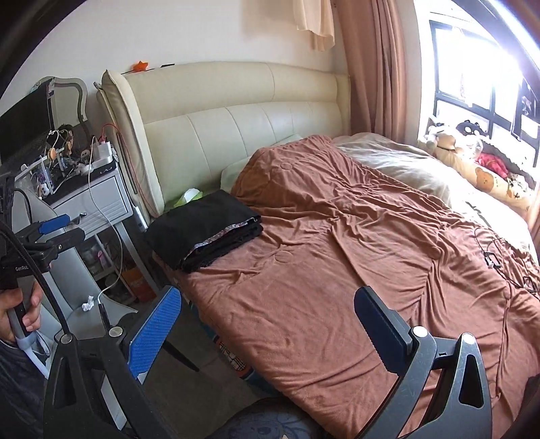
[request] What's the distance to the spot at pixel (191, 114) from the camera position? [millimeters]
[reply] The camera is 805mm from the spot at pixel (191, 114).
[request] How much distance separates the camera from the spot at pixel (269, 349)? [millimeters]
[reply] It's about 346mm away.
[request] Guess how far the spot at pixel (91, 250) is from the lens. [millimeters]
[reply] About 801mm from the camera.
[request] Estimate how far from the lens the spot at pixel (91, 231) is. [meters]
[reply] It's about 0.571m away.
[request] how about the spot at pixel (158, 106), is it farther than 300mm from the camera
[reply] yes
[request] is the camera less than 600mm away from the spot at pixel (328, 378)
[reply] yes
